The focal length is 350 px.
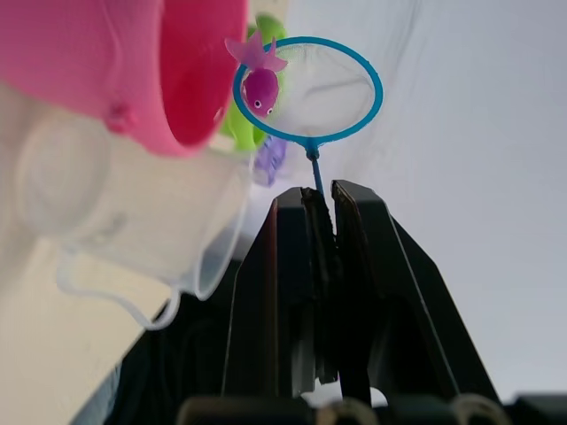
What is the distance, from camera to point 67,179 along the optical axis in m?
0.210

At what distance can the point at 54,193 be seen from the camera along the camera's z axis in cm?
20.8

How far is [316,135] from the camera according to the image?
0.156 m

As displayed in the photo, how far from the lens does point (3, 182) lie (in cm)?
19.0

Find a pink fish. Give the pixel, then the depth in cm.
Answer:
[260, 87], 16.1 cm

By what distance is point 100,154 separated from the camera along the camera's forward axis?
21.0 centimetres

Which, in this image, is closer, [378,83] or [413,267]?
[413,267]

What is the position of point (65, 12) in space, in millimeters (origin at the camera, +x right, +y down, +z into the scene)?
(-72, -65, 113)

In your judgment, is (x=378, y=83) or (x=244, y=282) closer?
(x=244, y=282)

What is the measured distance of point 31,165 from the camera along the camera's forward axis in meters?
0.199

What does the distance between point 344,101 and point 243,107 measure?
51 mm

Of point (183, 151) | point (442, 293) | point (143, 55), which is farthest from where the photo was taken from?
point (183, 151)

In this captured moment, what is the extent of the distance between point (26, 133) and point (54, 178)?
0.029m

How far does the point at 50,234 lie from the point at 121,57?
0.146 m

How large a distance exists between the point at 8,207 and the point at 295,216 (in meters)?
0.205

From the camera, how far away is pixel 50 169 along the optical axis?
20.6 cm

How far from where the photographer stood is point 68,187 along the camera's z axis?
210mm

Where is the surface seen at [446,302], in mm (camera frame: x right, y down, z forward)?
(29, 17, 63)
